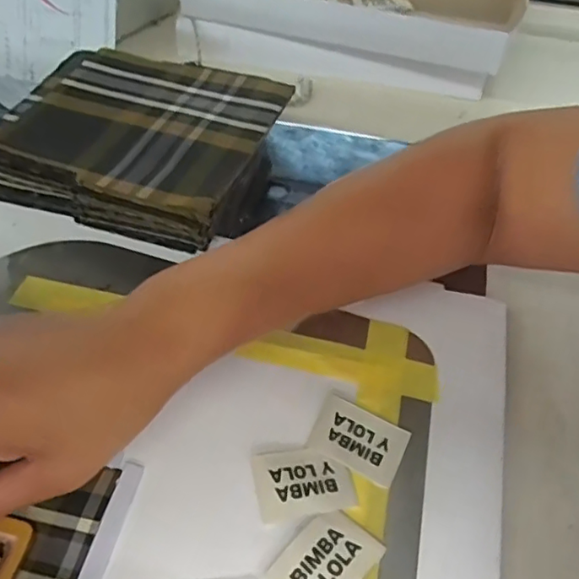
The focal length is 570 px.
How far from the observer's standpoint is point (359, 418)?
31.0cm

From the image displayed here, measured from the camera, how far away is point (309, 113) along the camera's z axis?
1.758ft

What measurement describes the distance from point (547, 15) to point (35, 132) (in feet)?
1.83

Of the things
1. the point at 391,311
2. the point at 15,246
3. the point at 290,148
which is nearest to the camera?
the point at 391,311

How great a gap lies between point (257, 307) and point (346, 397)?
0.08 metres

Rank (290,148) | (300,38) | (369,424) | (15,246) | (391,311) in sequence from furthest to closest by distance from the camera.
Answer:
(300,38) → (290,148) → (15,246) → (391,311) → (369,424)

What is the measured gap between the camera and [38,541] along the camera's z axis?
0.886ft

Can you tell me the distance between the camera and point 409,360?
1.108 feet

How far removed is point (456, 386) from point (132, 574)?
0.641 feet

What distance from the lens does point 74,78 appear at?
0.43 meters

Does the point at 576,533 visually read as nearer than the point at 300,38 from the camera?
Yes

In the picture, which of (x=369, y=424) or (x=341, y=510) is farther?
(x=369, y=424)

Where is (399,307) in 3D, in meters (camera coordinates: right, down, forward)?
(0.070, 0.012, 0.363)

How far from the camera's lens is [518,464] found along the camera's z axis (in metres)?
0.33

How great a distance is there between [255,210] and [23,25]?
11.58 inches

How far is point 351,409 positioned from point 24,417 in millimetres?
165

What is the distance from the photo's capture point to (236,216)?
411mm

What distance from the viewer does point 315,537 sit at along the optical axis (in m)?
0.27

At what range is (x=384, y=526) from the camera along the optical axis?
27.6cm

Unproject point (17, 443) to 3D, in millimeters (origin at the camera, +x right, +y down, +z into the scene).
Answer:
(-107, 61, 224)

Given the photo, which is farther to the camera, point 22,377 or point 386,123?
point 386,123

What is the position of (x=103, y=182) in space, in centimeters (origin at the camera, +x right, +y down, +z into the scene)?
(-11.7, -6.7, 35.8)

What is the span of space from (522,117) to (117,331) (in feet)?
0.83
